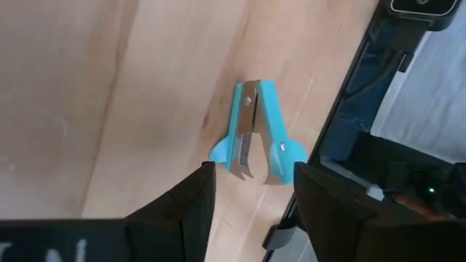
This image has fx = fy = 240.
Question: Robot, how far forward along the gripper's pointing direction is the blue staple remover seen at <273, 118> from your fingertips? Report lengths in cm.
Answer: About 1.0 centimetres.

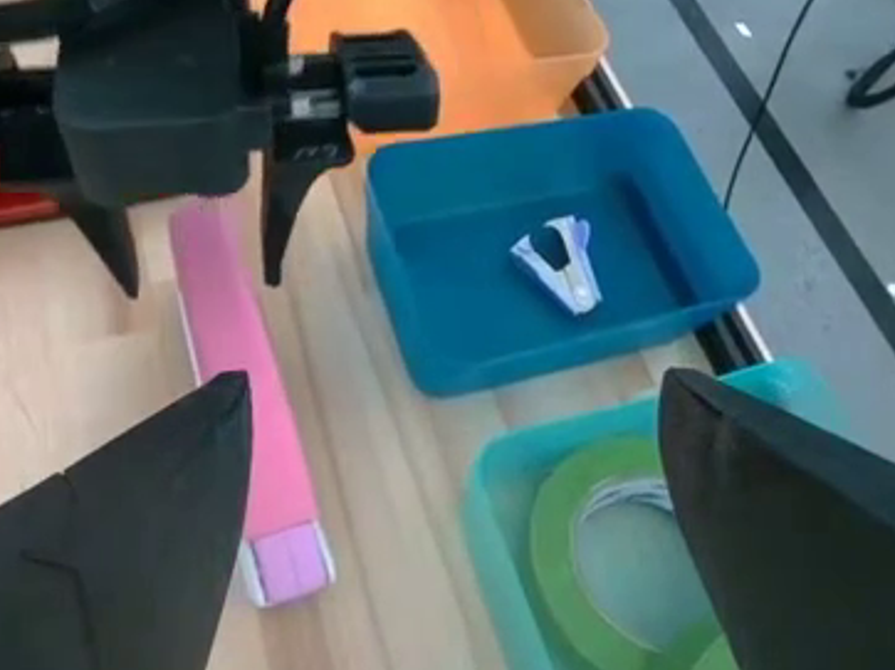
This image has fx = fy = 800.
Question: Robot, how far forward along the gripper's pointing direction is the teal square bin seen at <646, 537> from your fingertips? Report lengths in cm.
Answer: About 22.9 centimetres.

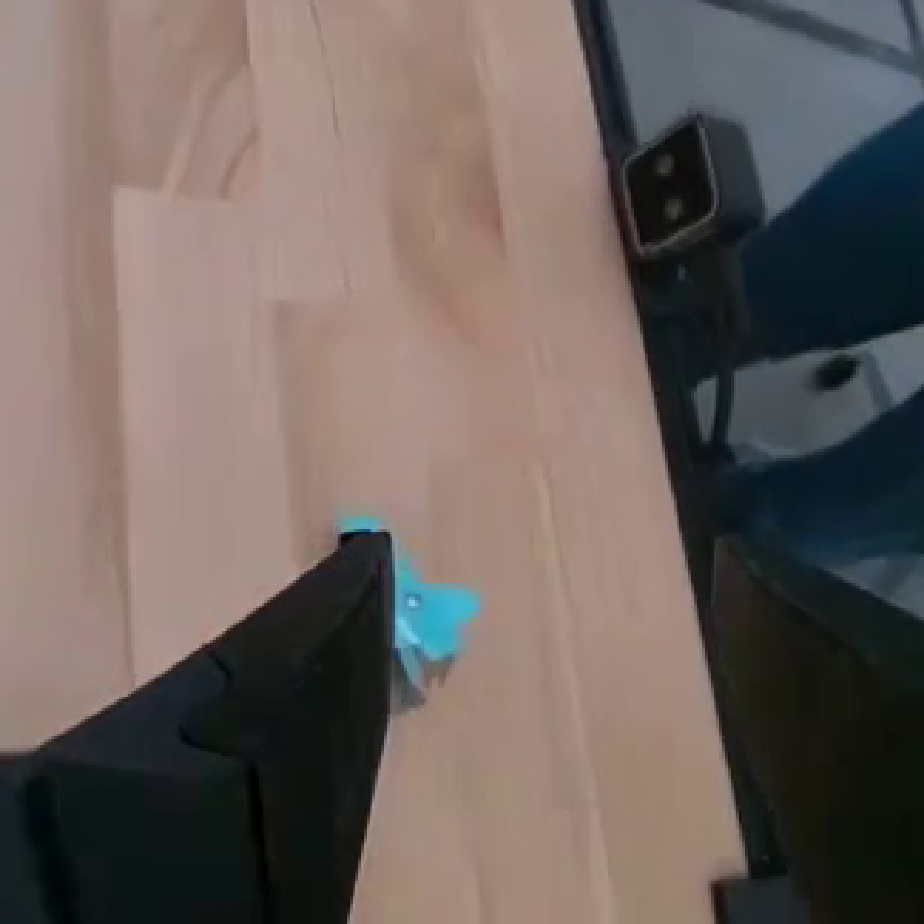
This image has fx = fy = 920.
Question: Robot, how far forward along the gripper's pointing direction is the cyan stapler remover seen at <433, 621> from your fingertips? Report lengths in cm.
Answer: About 12.4 centimetres.

